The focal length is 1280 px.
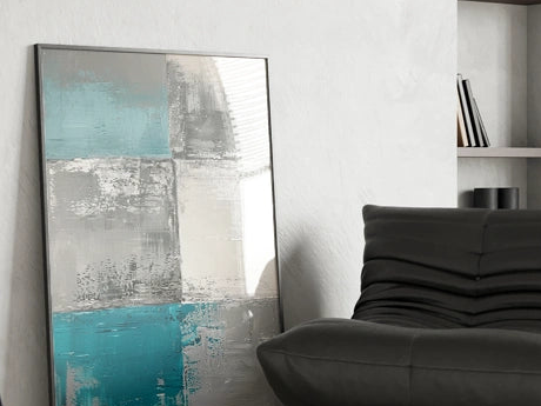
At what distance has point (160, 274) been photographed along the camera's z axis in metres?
4.72

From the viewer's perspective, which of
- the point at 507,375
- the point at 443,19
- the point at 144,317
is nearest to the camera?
the point at 507,375

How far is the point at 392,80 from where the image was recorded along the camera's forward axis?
548cm

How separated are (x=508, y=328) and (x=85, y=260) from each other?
1.53 meters

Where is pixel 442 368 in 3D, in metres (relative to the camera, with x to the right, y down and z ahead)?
(0.55, 0.53, 4.05)

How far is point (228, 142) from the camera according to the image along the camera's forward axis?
492 cm

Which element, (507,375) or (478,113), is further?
(478,113)

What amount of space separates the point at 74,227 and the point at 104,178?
21 cm

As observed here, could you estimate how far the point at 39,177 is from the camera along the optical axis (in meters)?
4.54

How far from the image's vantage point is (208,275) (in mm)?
4838

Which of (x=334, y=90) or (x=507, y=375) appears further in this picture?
(x=334, y=90)

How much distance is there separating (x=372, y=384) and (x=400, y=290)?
0.72 metres

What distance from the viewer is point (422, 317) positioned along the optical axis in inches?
185

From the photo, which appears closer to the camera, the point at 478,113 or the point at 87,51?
the point at 87,51

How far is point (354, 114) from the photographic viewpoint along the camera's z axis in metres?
5.37

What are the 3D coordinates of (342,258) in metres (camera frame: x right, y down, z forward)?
(0.30, 0.23, 5.33)

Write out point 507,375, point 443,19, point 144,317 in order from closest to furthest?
point 507,375, point 144,317, point 443,19

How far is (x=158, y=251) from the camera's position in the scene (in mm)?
4720

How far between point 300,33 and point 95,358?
5.20 ft

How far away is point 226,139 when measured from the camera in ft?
16.1

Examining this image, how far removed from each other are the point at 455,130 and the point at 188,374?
174 cm

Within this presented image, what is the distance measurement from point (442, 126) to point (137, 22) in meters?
1.59

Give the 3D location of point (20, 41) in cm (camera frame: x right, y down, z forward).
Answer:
(-88, -57, 451)
